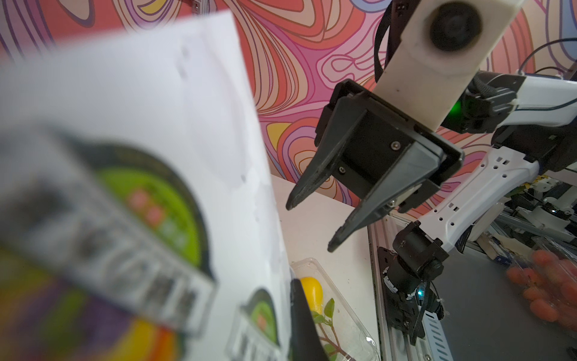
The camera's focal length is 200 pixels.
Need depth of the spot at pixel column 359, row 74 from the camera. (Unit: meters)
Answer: 0.608 m or so.
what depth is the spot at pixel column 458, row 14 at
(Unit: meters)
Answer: Roughly 0.092 m.
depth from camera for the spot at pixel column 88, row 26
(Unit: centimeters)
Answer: Its depth is about 43.9 cm.
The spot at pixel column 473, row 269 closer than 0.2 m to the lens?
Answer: no
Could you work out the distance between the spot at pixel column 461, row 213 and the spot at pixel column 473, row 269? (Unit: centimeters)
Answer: I'd say 36.4 cm.
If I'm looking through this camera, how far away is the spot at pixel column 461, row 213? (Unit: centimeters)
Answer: 37.1 cm, roughly.
